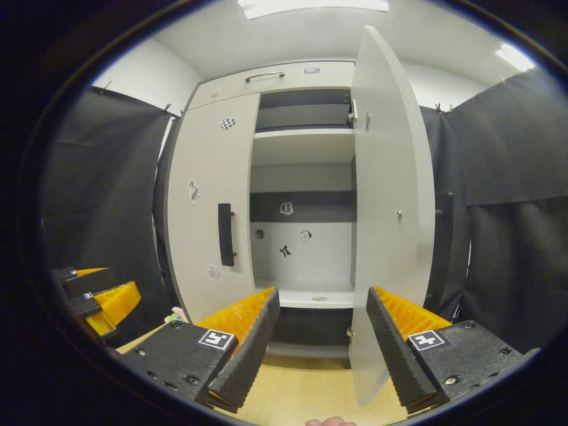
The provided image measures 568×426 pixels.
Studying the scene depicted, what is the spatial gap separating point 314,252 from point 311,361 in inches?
19.31

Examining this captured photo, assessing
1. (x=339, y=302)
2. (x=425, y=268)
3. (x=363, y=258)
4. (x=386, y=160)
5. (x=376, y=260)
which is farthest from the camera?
(x=339, y=302)

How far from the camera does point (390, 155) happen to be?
0.533 feet

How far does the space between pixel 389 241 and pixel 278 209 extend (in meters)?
0.57

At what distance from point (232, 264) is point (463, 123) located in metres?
1.40

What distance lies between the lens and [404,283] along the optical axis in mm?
125

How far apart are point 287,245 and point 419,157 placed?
653 millimetres

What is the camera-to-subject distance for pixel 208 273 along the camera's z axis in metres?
0.43

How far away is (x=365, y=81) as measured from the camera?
22.1 cm

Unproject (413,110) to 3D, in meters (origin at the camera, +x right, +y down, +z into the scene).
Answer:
(0.100, -0.099, 0.107)

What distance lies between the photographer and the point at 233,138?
0.42 m

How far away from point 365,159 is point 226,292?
453 millimetres

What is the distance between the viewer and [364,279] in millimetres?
287

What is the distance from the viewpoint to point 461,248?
70.4 cm

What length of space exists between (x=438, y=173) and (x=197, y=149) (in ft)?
3.67

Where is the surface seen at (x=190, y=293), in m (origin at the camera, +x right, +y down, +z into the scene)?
(-0.279, 0.249, 0.450)

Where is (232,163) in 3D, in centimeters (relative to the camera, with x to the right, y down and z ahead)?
(-12.2, -12.9, 41.4)

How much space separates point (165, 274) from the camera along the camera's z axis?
3.255 feet

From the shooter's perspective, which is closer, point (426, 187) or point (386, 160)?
point (426, 187)

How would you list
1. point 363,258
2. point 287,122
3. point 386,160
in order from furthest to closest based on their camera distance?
point 287,122 > point 363,258 > point 386,160

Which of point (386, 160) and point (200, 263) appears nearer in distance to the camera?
point (386, 160)

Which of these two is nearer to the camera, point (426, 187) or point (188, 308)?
point (426, 187)

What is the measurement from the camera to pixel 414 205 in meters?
0.12
